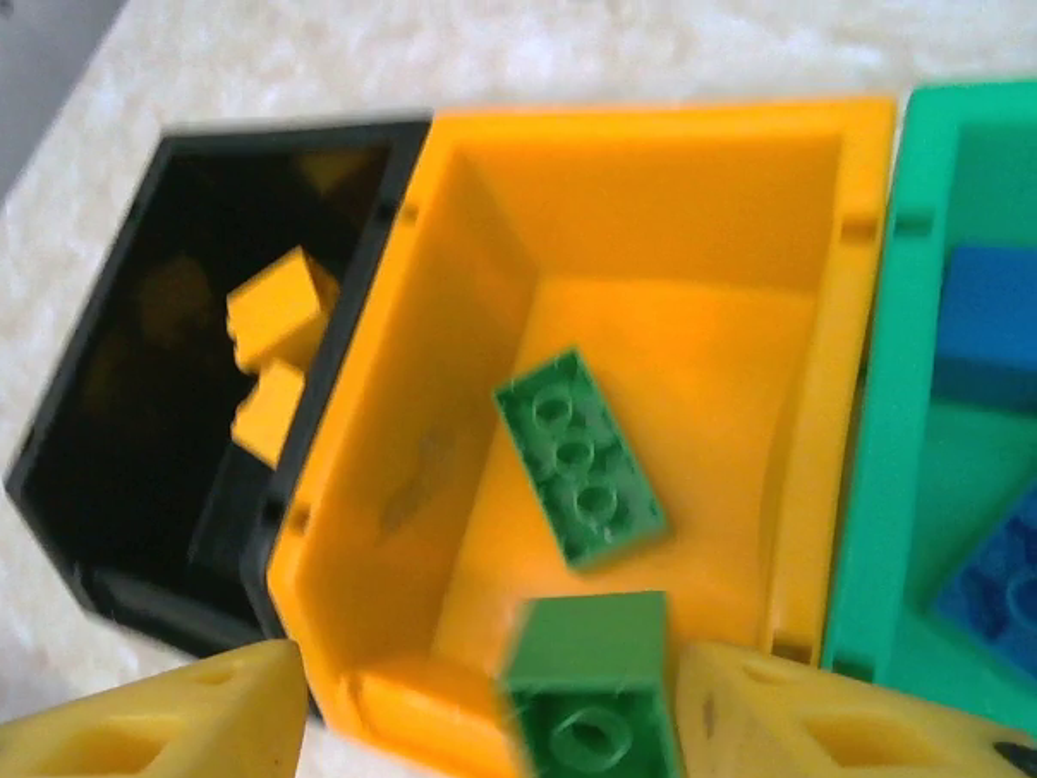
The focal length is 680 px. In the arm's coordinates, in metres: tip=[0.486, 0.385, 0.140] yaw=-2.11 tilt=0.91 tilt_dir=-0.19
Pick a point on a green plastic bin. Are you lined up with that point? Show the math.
Green plastic bin: pixel (900, 430)
Where the gripper would land if it went straight down: (655, 684)
Offset right in the picture ≈ 0.063 m
Offset up in the picture ≈ 0.042 m
Picture right, in the arm's axes = (cos(yaw), sin(yaw)) = (cos(-2.11), sin(-2.11)) = (-0.513, -0.858)
Picture up, in the arm's axes = (-sin(yaw), cos(yaw)) = (0.858, -0.513)
Move = offset right × picture right + offset up × picture up = 0.063 × (-0.513, -0.858) + 0.042 × (0.858, -0.513) = (0.004, -0.076) m
Goal = tip + move = (0.486, 0.385) + (0.004, -0.076) = (0.490, 0.309) m
Length of the move = √(0.004² + (-0.076)²) = 0.076 m
Lined up (within 0.02 m)? 0.076 ≥ 0.02, so no
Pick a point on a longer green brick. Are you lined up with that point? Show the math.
Longer green brick: pixel (581, 459)
Where the gripper would land if it went straight down: (655, 684)
Offset right in the picture ≈ -0.013 m
Offset up in the picture ≈ 0.064 m
Picture right, in the arm's axes = (cos(yaw), sin(yaw)) = (cos(-2.11), sin(-2.11)) = (-0.513, -0.858)
Picture up, in the arm's axes = (-sin(yaw), cos(yaw)) = (0.858, -0.513)
Move = offset right × picture right + offset up × picture up = -0.013 × (-0.513, -0.858) + 0.064 × (0.858, -0.513) = (0.062, -0.022) m
Goal = tip + move = (0.486, 0.385) + (0.062, -0.022) = (0.548, 0.363) m
Length of the move = √(0.062² + (-0.022)²) = 0.066 m
Lined up (within 0.02 m)? 0.066 ≥ 0.02, so no
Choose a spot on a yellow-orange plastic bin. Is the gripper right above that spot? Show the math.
Yellow-orange plastic bin: pixel (660, 189)
Where the gripper would land if it went straight down: (655, 684)
Offset right in the picture ≈ 0.024 m
Offset up in the picture ≈ 0.125 m
Picture right, in the arm's axes = (cos(yaw), sin(yaw)) = (cos(-2.11), sin(-2.11)) = (-0.513, -0.858)
Picture up, in the arm's axes = (-sin(yaw), cos(yaw)) = (0.858, -0.513)
Move = offset right × picture right + offset up × picture up = 0.024 × (-0.513, -0.858) + 0.125 × (0.858, -0.513) = (0.095, -0.085) m
Goal = tip + move = (0.486, 0.385) + (0.095, -0.085) = (0.581, 0.300) m
Length of the move = √(0.095² + (-0.085)²) = 0.127 m
Lined up (within 0.02 m)? 0.127 ≥ 0.02, so no
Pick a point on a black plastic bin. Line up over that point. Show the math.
Black plastic bin: pixel (93, 516)
Where the gripper would land if it went straight down: (655, 684)
Offset right in the picture ≈ -0.185 m
Offset up in the picture ≈ 0.057 m
Picture right, in the arm's axes = (cos(yaw), sin(yaw)) = (cos(-2.11), sin(-2.11)) = (-0.513, -0.858)
Picture up, in the arm's axes = (-sin(yaw), cos(yaw)) = (0.858, -0.513)
Move = offset right × picture right + offset up × picture up = -0.185 × (-0.513, -0.858) + 0.057 × (0.858, -0.513) = (0.144, 0.129) m
Goal = tip + move = (0.486, 0.385) + (0.144, 0.129) = (0.630, 0.514) m
Length of the move = √(0.144² + 0.129²) = 0.193 m
Lined up before moving (within 0.02 m)? 0.193 ≥ 0.02, so no
